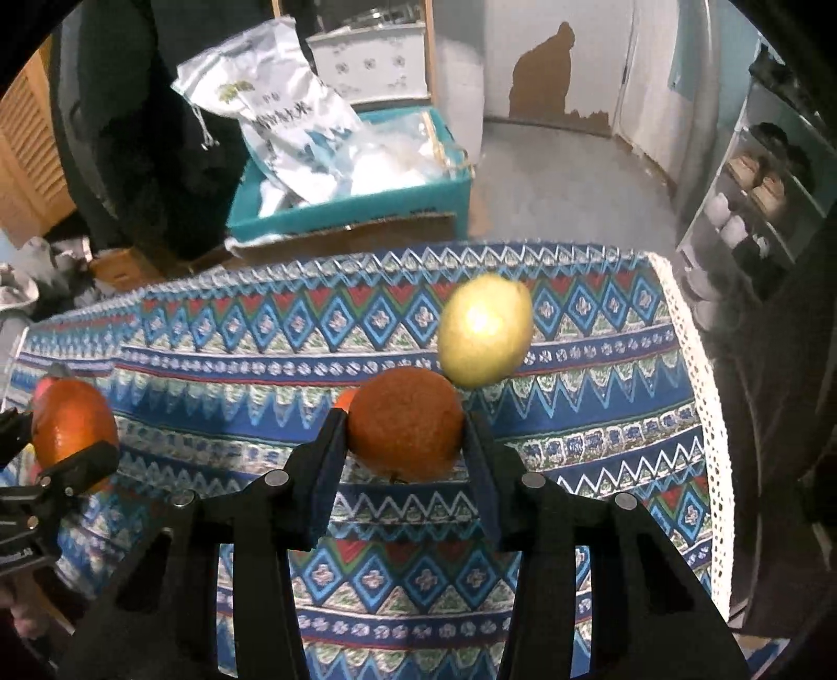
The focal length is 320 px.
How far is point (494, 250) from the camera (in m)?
0.279
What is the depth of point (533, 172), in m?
0.982
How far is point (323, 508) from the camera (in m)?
0.076
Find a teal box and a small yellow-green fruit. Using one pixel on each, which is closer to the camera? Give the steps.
Teal box: pixel (449, 196), depth ≈ 40.3 cm
Small yellow-green fruit: pixel (486, 329), depth ≈ 19.9 cm
Depths: 19.9 < 40.3
Answer: small yellow-green fruit
